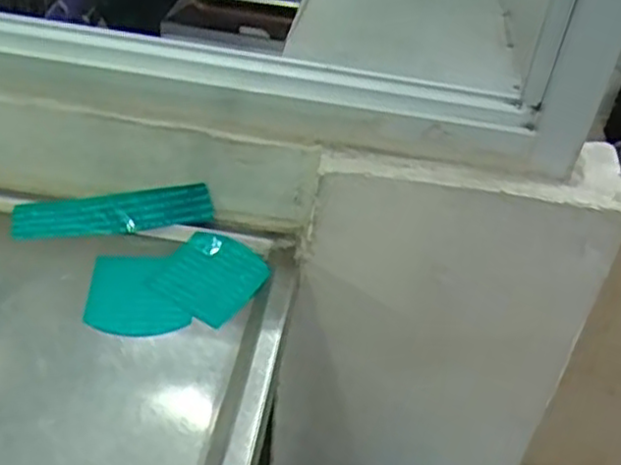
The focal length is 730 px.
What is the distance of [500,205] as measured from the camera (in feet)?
2.203

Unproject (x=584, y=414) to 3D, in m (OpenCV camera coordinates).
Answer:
(0.457, 0.304, 1.212)

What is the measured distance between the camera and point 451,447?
36.50 inches

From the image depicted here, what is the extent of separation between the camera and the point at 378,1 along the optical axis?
1.228 m

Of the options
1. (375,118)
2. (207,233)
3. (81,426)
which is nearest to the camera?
(81,426)

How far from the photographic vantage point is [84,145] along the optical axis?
0.727m

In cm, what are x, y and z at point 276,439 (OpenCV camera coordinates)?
(-4.5, 27.6, 97.8)

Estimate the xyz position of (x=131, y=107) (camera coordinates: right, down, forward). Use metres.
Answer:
(-0.168, -0.117, 0.690)

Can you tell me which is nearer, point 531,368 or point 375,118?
point 375,118

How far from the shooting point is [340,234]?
72.0cm

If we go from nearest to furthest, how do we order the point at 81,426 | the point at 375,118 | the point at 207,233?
the point at 81,426
the point at 375,118
the point at 207,233

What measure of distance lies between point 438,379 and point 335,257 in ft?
0.679

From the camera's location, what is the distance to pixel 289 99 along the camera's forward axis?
0.690 m

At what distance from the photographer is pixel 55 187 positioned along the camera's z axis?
0.768 meters

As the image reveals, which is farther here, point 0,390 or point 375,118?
point 375,118

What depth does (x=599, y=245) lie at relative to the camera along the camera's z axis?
0.691 meters

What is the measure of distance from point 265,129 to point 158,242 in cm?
16.1

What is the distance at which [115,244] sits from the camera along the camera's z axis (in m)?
0.739

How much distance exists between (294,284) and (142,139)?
202 millimetres

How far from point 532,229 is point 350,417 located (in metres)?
0.362

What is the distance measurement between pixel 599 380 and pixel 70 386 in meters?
0.851

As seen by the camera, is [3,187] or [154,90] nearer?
[154,90]

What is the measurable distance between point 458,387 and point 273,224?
0.951 ft
